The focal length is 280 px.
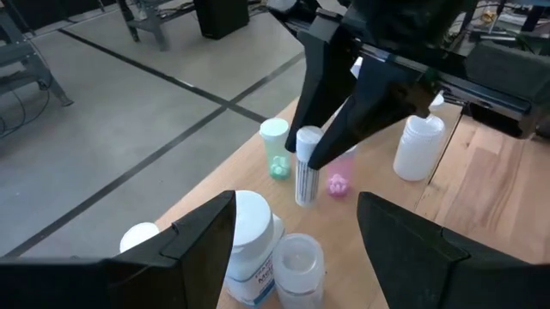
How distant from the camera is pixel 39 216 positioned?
5.144 ft

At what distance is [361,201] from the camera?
0.104 meters

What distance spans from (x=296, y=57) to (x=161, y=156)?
5.095 ft

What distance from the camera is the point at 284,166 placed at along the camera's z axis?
28.6 cm

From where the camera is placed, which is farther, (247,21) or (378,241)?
(247,21)

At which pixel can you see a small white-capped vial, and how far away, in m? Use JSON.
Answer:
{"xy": [306, 175], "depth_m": 0.213}

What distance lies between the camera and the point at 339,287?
8.22 inches

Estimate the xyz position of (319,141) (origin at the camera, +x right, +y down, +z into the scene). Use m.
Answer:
(0.029, -0.011, 0.189)

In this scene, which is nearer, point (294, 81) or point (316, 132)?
point (316, 132)

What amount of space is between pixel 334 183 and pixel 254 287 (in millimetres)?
128

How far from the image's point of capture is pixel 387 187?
0.272 metres

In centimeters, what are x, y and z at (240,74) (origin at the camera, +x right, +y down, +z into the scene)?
(-32.7, -74.1, 249.2)

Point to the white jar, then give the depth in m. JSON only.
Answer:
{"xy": [253, 245], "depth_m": 0.158}

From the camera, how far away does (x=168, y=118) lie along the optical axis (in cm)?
211.2

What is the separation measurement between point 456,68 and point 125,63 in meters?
3.335

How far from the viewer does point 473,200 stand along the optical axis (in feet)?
1.377

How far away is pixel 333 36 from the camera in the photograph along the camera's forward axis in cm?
18.1

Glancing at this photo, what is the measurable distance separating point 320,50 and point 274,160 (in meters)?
0.124

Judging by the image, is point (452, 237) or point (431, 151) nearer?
point (452, 237)
